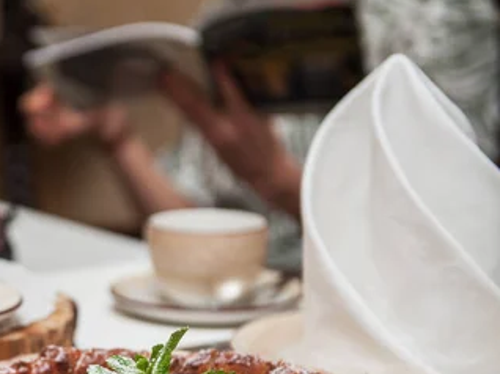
| distance from camera to the open book seen at [227, 35] | 197cm. |
| distance camera to point [455, 333] | 127cm. |
| sensor-to-point [308, 79] distance | 199cm. |
| depth to point [315, 326] | 131cm. |
| direct distance point [455, 333]–the open book seen at [227, 35] | 76cm. |
| depth at point [66, 366] | 123cm. |
| distance between point [315, 326] and point [308, 79] | 73cm. |
